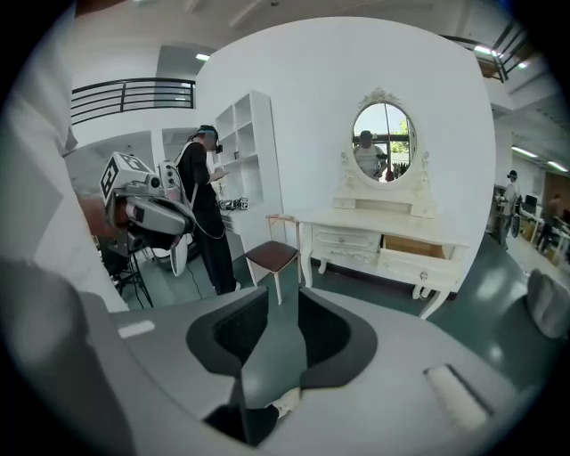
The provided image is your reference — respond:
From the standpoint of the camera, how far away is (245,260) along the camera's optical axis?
1807 millimetres

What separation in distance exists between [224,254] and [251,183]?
1044mm

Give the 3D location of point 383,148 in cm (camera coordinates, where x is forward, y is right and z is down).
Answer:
(77.5, 71.9, -56.2)

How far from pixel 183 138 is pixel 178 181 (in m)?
2.584

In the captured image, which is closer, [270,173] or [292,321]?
[292,321]

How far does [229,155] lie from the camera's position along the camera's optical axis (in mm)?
1610

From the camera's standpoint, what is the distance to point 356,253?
74.5 centimetres

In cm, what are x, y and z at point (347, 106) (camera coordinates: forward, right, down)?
(78.2, 48.6, -91.8)

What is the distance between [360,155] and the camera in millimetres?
891

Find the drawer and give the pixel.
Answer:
(419, 254)

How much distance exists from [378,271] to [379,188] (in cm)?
64.6

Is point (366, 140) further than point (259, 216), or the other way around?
point (259, 216)

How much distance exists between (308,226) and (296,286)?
74.4cm

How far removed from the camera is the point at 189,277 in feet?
4.999

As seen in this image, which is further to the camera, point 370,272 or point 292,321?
point 370,272

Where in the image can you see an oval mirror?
(384,142)

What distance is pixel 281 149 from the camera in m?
1.306

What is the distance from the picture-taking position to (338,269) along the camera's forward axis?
4.537 feet

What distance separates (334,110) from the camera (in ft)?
2.805
